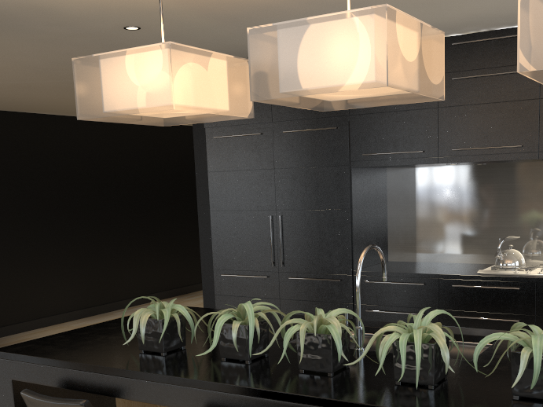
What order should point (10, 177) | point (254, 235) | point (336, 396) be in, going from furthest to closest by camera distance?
point (10, 177) > point (254, 235) > point (336, 396)

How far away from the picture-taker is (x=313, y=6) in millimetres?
4147

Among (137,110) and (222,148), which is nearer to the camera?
(137,110)

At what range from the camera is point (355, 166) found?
548 cm

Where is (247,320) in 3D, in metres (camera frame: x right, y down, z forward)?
(-0.09, 0.45, 2.66)

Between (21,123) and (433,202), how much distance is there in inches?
219

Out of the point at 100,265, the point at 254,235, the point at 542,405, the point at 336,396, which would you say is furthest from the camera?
the point at 100,265

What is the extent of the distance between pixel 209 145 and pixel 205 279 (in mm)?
1203

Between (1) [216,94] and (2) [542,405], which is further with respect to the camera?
(1) [216,94]

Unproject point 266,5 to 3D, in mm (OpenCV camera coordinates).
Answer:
(-21, -1102, 4105)

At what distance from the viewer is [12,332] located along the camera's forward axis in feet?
28.5

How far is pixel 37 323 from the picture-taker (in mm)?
9007

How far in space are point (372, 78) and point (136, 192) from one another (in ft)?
28.3

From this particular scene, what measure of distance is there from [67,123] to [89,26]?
5.35 metres

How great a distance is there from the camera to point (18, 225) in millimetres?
8891

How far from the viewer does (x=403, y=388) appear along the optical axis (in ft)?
7.19

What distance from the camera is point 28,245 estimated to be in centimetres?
900

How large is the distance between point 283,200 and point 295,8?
6.60 feet

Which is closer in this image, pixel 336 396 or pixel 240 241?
pixel 336 396

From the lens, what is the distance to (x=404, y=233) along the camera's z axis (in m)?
6.01

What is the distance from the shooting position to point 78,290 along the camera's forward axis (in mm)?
9627

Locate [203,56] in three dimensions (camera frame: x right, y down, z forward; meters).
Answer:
(-0.28, -0.59, 2.95)

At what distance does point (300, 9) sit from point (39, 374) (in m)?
2.52
